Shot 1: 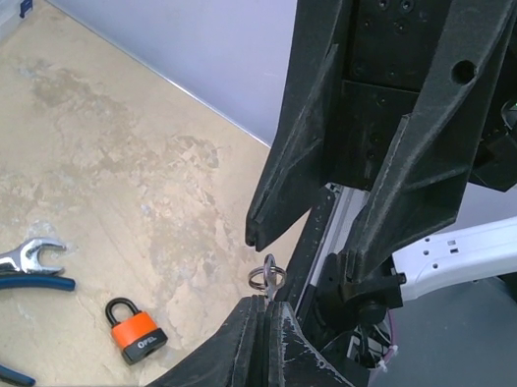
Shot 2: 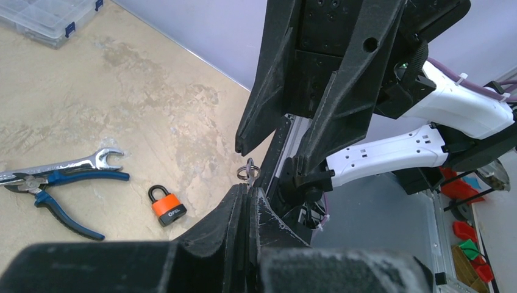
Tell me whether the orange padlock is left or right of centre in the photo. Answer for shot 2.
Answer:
left
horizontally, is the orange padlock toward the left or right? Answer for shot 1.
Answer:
left
